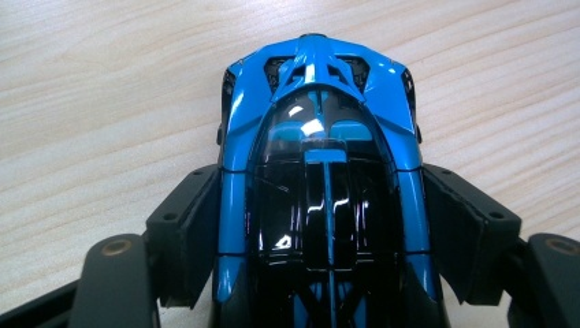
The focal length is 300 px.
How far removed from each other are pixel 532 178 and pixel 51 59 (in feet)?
0.695

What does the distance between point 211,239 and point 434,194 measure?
2.39 inches

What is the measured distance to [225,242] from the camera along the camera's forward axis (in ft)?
0.261

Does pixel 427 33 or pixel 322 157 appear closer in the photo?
pixel 322 157

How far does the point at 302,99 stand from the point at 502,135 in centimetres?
9.3

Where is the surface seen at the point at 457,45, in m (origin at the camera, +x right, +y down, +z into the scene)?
(0.080, -0.057, 0.141)

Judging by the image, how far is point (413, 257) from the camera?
0.077 m

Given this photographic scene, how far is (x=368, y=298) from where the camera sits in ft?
0.247

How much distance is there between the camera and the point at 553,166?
4.74 inches

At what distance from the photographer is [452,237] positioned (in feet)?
0.237

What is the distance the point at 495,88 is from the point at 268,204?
0.120 meters

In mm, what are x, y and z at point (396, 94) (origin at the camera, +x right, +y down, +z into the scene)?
(32, -21, 90)

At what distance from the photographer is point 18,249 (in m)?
0.104

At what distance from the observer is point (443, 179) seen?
0.080 metres

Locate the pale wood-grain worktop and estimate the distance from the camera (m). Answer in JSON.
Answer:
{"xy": [103, 103], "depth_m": 0.125}

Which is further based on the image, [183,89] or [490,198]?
[183,89]

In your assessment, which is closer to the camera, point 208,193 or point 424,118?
point 208,193

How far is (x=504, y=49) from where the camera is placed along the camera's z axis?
0.141 meters
